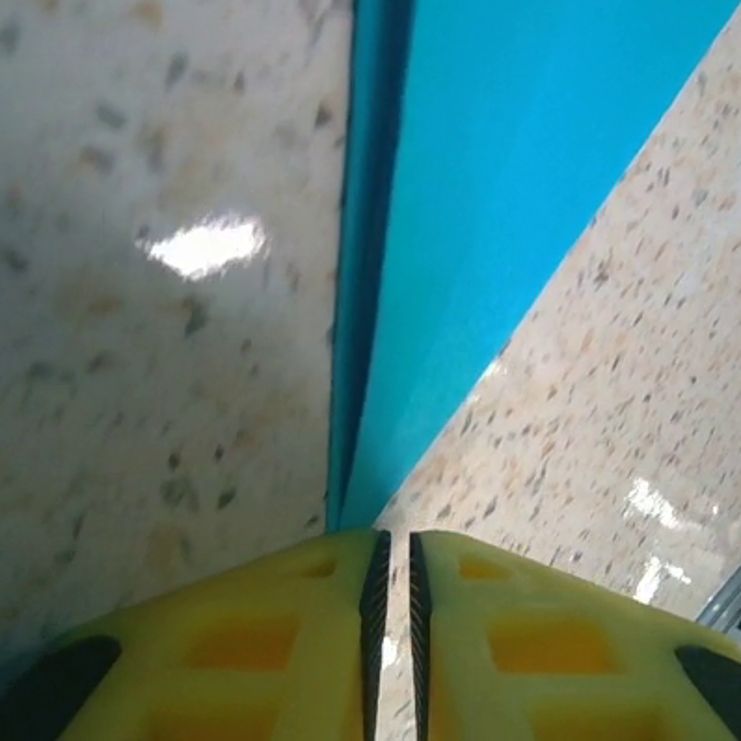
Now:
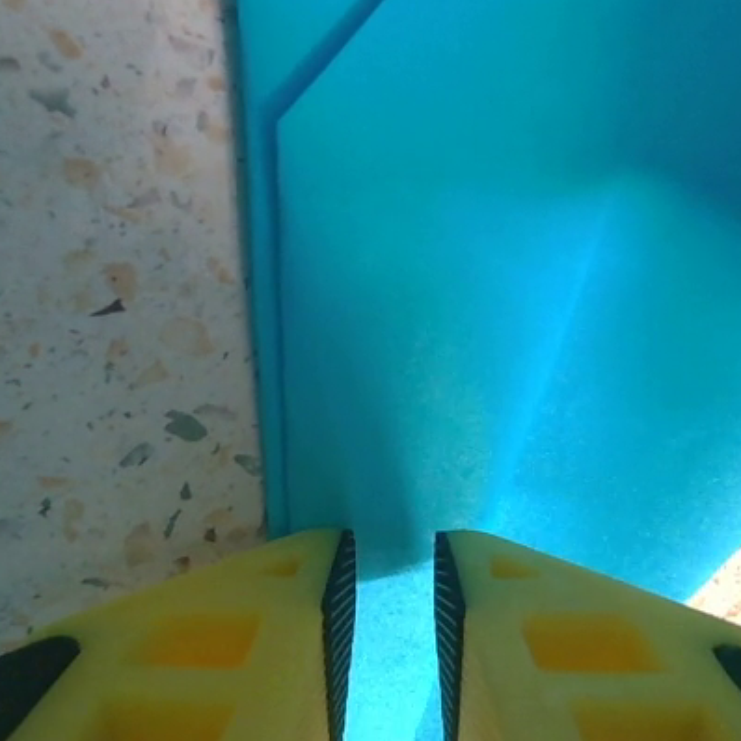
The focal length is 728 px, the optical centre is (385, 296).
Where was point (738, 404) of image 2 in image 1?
out of view
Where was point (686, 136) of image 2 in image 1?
out of view
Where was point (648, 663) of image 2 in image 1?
on the gripper
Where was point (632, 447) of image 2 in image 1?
out of view
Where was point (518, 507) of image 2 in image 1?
out of view
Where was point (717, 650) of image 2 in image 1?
on the gripper
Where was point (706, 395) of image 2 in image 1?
out of view
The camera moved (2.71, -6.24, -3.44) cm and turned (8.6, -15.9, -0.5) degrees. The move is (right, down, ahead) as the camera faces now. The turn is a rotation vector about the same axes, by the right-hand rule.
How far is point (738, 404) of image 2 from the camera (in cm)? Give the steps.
Match in image 1: out of view, so can't triangulate
Estimated depth ~ 12.5 cm
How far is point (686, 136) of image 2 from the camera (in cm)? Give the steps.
Match in image 1: out of view, so can't triangulate
Estimated depth ~ 10.3 cm
